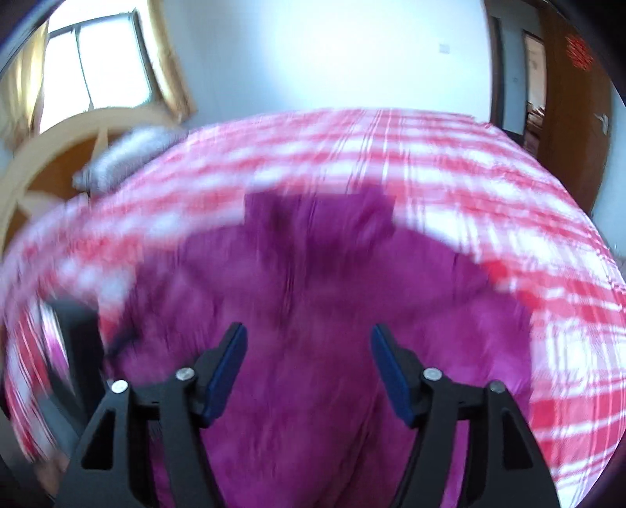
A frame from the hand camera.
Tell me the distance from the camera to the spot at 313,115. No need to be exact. I'd estimate 91 centimeters.
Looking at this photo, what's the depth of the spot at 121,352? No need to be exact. 19 centimeters, roughly.
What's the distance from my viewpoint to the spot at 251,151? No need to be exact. Roughly 64 centimeters from the viewpoint.
